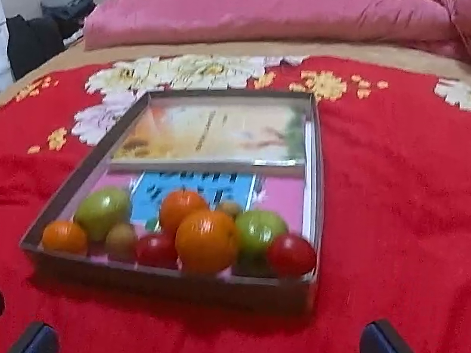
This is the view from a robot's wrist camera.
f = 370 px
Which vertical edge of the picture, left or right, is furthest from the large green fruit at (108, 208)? right
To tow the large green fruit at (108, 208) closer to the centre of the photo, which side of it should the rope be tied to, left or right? right
